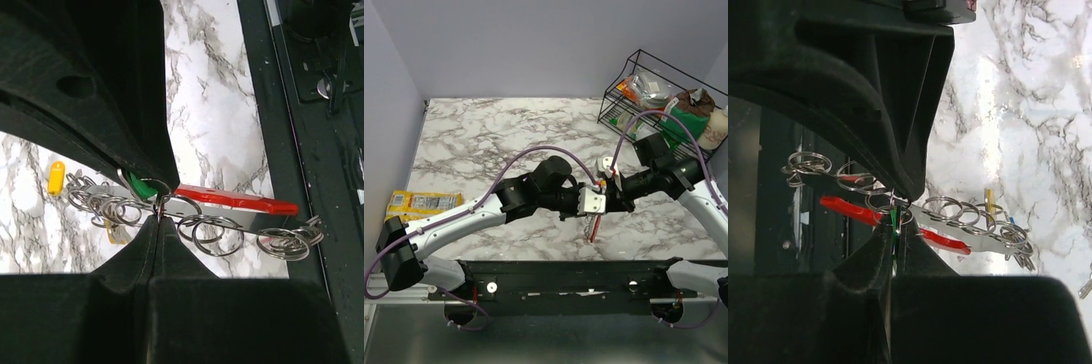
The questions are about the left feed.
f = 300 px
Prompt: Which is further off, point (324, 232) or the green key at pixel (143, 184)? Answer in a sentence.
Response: That would be point (324, 232).

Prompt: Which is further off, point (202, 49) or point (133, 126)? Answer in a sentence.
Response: That would be point (202, 49).

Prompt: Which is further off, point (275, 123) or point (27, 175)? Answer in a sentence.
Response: That would be point (27, 175).

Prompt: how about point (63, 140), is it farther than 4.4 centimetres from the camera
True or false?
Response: true

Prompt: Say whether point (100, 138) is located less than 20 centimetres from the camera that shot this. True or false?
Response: true

